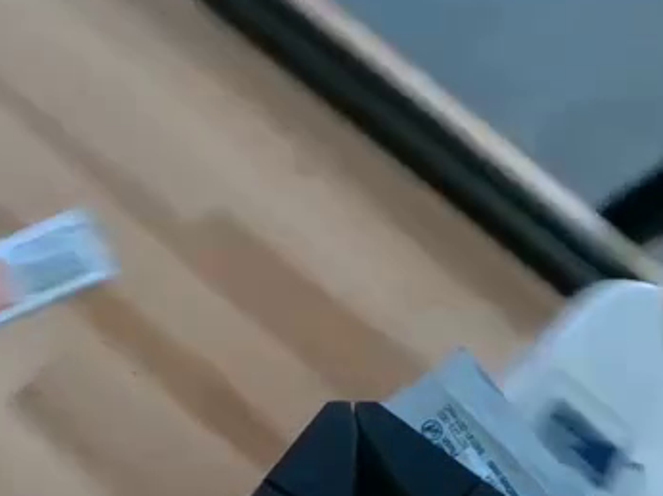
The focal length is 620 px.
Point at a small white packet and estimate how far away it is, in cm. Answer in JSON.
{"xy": [48, 261], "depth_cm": 25.3}
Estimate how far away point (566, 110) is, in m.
1.235
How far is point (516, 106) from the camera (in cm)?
123.1
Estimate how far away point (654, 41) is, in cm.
129.7
